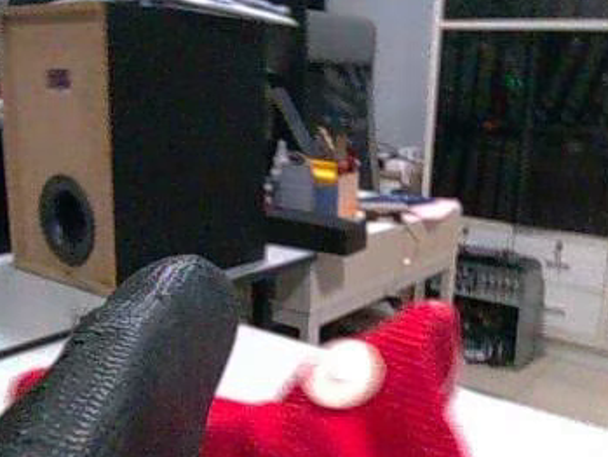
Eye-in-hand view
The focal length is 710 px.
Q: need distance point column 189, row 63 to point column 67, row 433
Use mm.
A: approx. 865 mm
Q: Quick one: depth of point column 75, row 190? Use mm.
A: approx. 882 mm
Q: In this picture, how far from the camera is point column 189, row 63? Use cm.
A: approx. 89.0 cm
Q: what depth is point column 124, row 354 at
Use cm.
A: approx. 7.1 cm
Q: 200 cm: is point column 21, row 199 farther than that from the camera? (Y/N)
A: N
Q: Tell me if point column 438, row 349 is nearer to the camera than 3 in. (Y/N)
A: N
